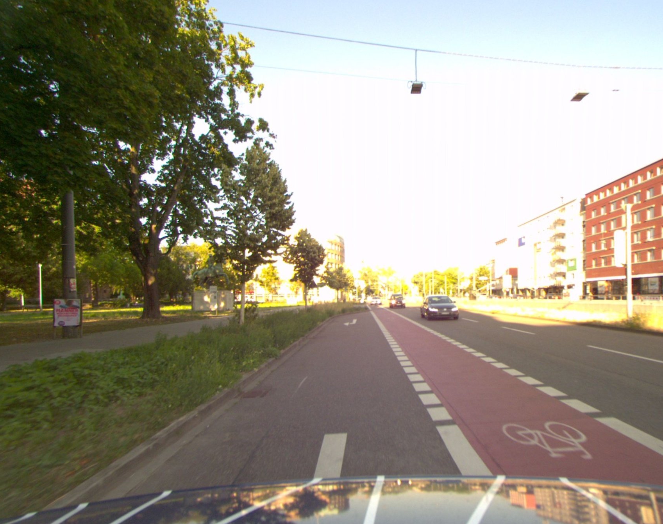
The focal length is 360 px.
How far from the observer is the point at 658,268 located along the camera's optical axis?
1791 inches

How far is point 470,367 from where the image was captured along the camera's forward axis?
7.35 m

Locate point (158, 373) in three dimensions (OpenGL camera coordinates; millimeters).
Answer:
(-3263, -2179, -7217)

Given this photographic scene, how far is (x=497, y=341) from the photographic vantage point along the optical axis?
35.4 feet

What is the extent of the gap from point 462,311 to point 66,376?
83.4 ft

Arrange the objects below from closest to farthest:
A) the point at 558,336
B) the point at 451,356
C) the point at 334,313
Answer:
1. the point at 451,356
2. the point at 558,336
3. the point at 334,313

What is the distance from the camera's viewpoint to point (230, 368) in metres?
7.52

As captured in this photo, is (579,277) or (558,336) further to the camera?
(579,277)

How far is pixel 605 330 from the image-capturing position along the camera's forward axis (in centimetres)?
1156

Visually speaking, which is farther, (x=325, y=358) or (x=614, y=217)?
(x=614, y=217)

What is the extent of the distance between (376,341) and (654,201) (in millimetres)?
58687

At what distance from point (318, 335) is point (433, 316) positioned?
25.9 ft

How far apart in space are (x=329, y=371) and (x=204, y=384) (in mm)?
3400

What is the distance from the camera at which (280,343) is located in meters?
9.98

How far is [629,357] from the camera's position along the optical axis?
7.29 metres

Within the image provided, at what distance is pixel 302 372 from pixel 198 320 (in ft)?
49.7

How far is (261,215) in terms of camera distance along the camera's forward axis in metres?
13.3

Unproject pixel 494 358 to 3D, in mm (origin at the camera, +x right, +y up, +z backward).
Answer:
(4071, -2397, -8146)

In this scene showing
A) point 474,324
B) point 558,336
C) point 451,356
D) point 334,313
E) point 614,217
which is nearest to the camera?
point 451,356

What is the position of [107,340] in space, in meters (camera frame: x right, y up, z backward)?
(-7.30, -2.70, -12.80)

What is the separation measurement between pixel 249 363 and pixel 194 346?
193 centimetres

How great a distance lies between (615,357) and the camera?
734cm

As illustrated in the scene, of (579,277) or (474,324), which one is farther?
(579,277)
